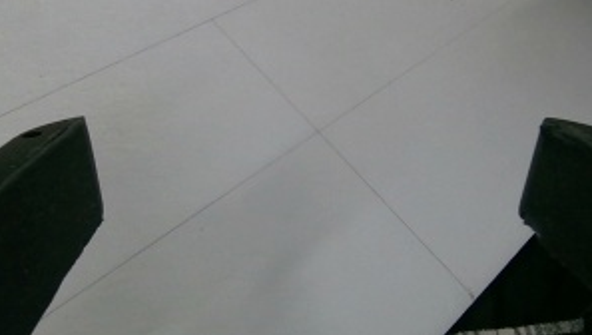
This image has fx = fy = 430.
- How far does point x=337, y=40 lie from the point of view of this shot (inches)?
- 10.2 inches
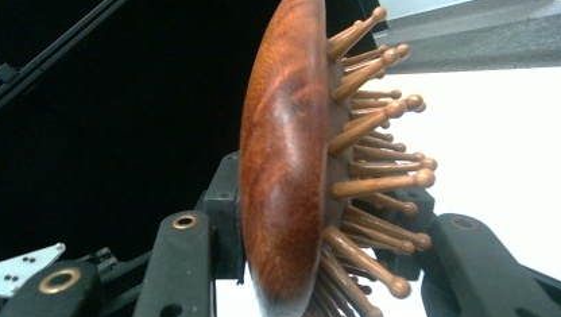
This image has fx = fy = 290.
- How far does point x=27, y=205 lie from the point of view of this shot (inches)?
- 38.1 inches
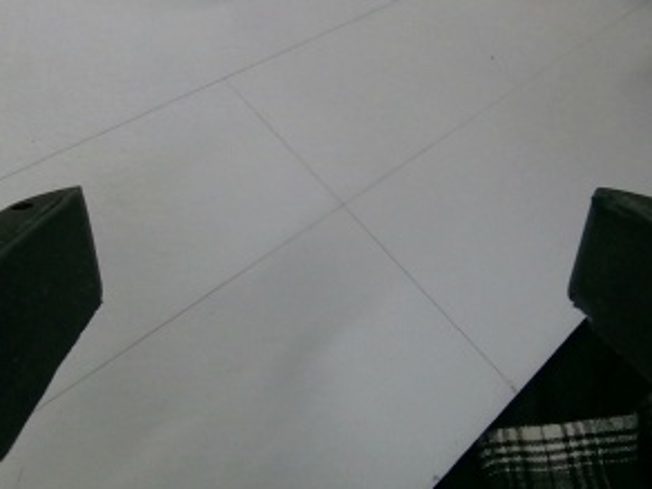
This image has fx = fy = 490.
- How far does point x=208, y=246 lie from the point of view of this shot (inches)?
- 7.9 inches
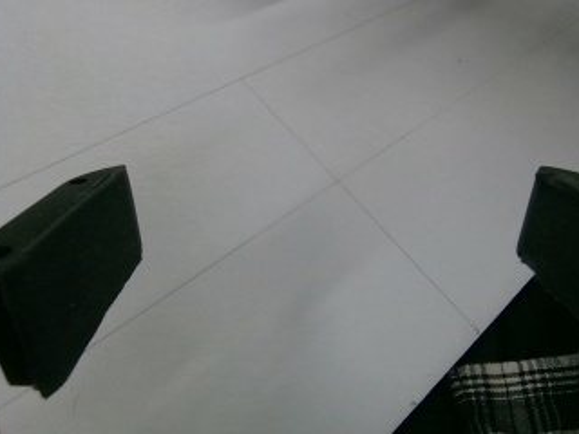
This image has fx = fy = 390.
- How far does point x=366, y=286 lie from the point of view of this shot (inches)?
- 7.7 inches
